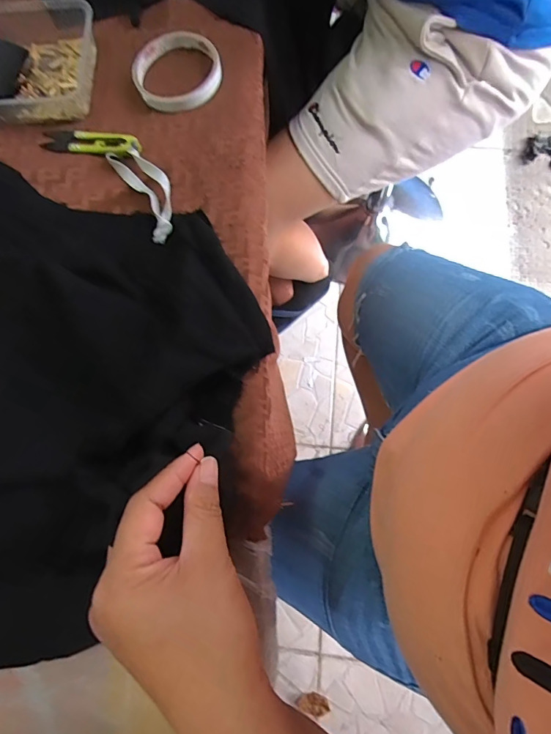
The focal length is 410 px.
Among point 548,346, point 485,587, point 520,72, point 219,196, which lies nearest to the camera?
point 485,587

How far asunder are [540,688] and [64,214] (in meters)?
0.44

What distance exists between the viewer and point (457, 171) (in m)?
1.16

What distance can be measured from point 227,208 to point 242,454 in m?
0.21

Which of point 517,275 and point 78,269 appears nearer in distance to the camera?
point 78,269

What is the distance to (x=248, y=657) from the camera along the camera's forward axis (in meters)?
0.17

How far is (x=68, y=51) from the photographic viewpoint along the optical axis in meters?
0.42

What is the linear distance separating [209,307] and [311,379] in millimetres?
718

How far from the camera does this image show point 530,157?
3.804 ft

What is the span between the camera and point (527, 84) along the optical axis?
52.8cm

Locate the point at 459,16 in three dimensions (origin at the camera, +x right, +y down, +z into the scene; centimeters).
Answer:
(21.4, -41.0, 48.0)

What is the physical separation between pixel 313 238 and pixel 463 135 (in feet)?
1.01

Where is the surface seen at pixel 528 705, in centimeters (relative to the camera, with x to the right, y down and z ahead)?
(9.6, 12.9, 15.6)

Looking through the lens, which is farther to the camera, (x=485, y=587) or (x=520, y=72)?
(x=520, y=72)

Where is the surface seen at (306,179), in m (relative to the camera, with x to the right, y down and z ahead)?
(0.042, -0.253, 0.555)

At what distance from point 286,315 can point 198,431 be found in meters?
0.73

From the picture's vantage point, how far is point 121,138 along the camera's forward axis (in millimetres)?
384

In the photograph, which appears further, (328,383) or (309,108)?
(328,383)

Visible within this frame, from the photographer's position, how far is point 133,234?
0.36 metres

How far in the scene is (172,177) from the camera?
374 millimetres

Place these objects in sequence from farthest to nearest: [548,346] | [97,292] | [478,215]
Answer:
[478,215]
[97,292]
[548,346]

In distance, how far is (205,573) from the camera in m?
0.19

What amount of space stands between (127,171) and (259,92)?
0.500ft
